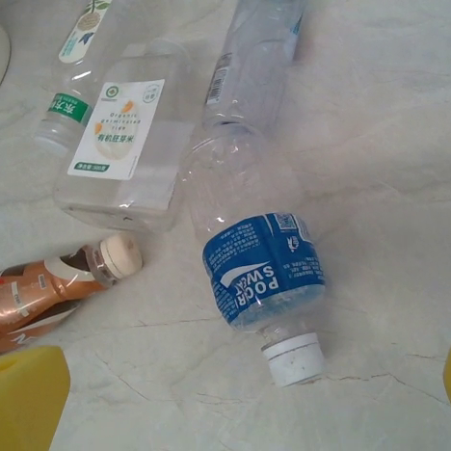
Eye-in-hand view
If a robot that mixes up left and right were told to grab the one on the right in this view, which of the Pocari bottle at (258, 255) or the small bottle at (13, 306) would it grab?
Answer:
the small bottle
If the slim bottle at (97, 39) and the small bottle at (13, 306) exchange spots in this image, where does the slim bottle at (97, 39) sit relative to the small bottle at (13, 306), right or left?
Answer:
left
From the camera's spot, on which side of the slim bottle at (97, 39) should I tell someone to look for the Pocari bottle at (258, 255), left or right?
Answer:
right
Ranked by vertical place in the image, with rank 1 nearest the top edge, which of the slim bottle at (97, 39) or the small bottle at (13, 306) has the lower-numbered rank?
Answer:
the slim bottle
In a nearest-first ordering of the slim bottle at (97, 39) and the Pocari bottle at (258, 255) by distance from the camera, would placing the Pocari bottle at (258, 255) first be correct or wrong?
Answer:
correct
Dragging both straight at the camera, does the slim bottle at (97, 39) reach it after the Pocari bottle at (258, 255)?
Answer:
yes
